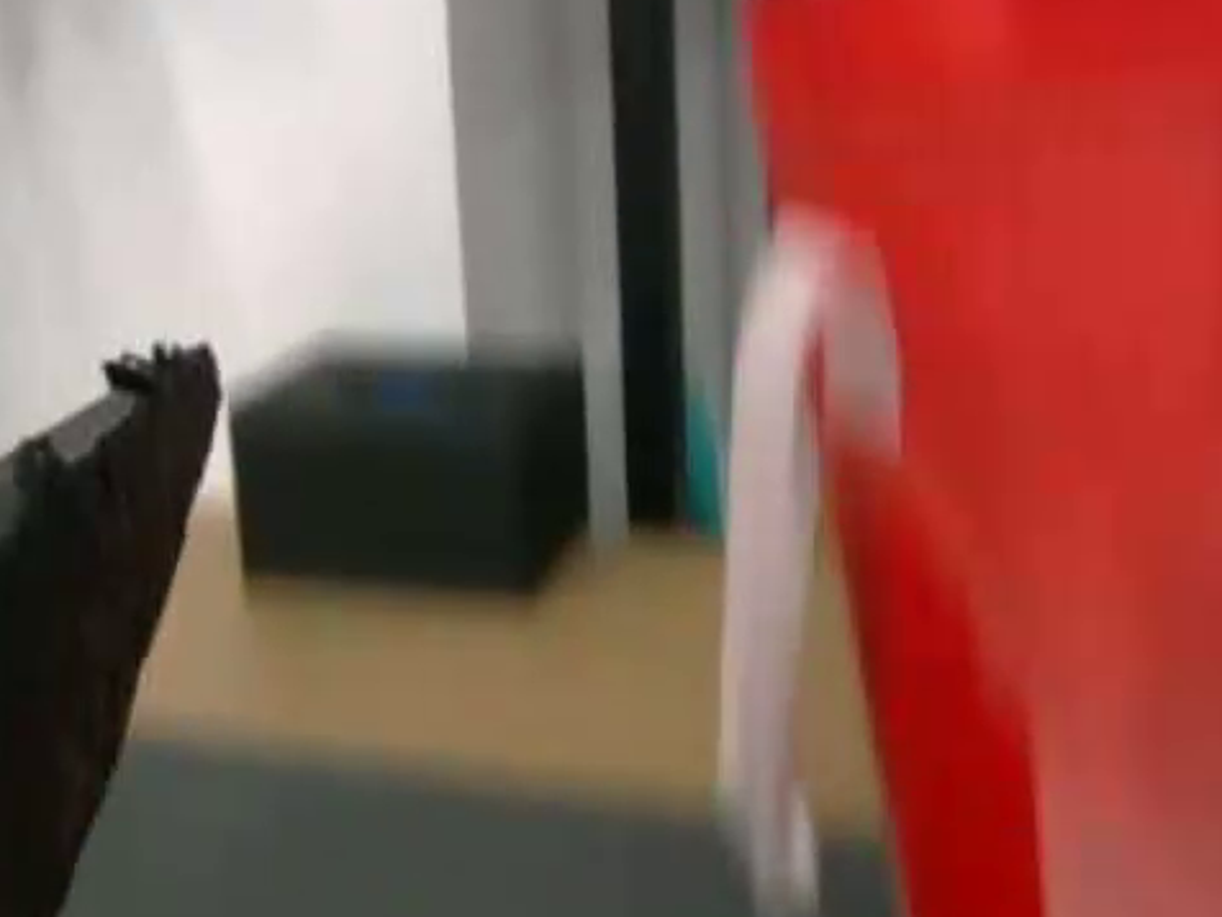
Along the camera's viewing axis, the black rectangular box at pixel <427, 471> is 29.9 in out.
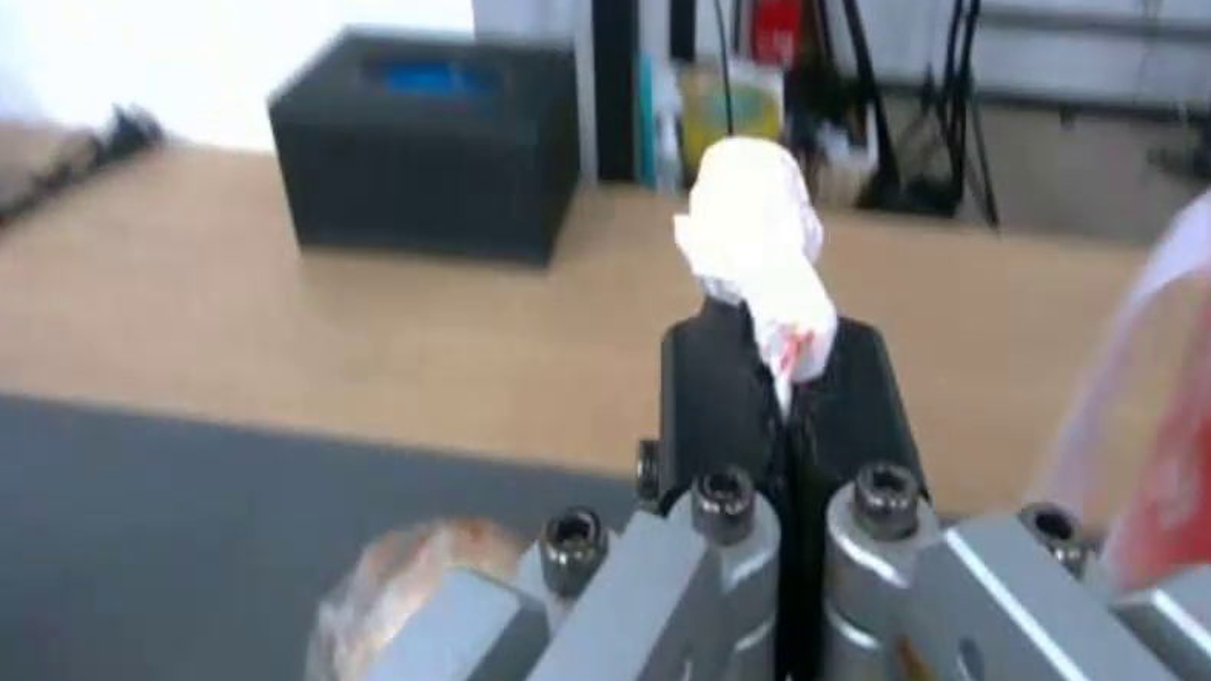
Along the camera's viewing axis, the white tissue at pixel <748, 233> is 4.8 in out.
